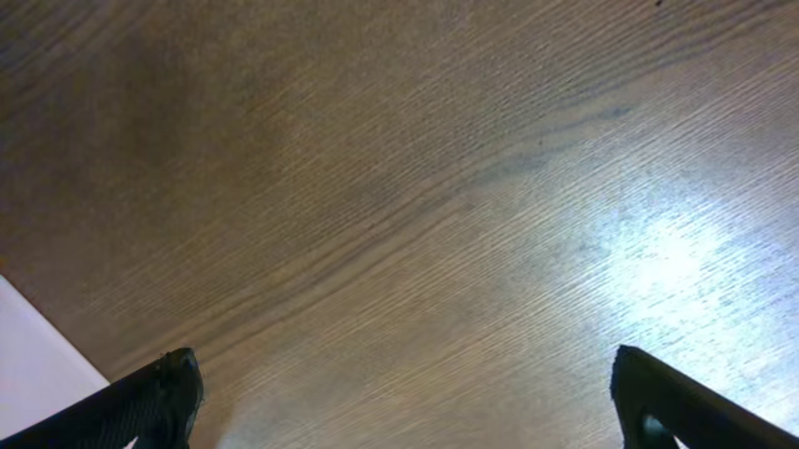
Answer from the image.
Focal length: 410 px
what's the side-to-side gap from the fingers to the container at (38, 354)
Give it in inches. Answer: Left: 8.3in.
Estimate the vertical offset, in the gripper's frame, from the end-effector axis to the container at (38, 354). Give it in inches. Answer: Down: 3.8in.
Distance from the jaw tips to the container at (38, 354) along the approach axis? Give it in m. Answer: 0.109m.
